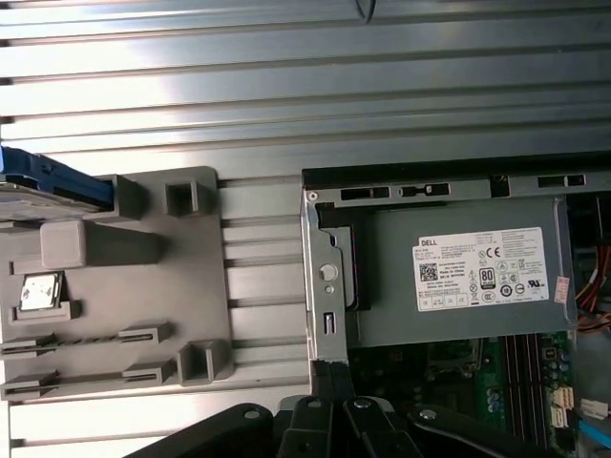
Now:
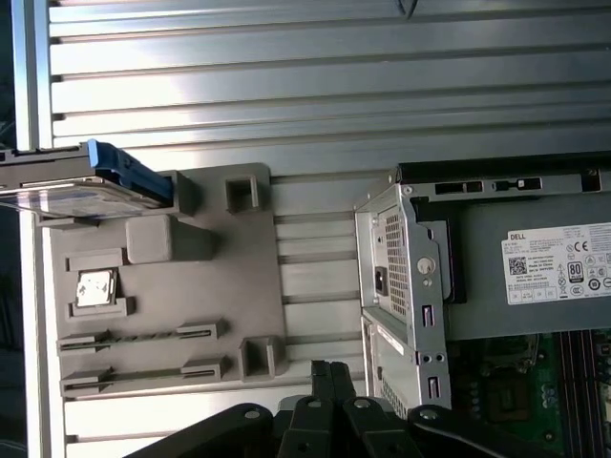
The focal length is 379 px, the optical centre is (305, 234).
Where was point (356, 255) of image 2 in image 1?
[302, 258]
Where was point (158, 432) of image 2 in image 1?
[107, 436]
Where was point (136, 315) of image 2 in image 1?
[82, 318]
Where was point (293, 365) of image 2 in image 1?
[238, 369]
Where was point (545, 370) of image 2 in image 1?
[491, 374]
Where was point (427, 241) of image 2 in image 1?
[329, 248]
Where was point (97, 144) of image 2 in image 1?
[3, 150]
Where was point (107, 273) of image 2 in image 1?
[52, 277]
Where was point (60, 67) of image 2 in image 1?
[8, 70]
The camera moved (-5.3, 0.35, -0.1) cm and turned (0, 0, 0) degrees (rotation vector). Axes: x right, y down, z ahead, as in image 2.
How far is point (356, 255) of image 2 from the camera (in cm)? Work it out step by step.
In image 1: (302, 258)
Lens distortion: small
Without the rotation = (302, 258) rotated by (0, 0, 0) degrees = (302, 258)
Shift in x = 302 − 356 = -54 px
Pixels from centre = 302 − 305 = -3 px
Depth = (focal length × move right − pixels from centre × move ahead) / shift = (379 × (-5.3) − (-3) × (-0.1)) / (-54) = (-2008.7 − 0.3) / (-54) = -2009 / (-54) = 37.2 cm
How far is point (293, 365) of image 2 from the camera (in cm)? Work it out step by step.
In image 1: (238, 369)
Lens distortion: small
Without the rotation = (238, 369) rotated by (0, 0, 0) degrees = (238, 369)
Shift in x = 238 − 293 = -55 px
Pixels from centre = 238 − 305 = -67 px
Depth = (focal length × move right − pixels from centre × move ahead) / shift = (379 × (-5.3) − (-67) × (-0.1)) / (-55) = (-2008.7 − 6.7) / (-55) = -2015.4 / (-55) = 36.6 cm
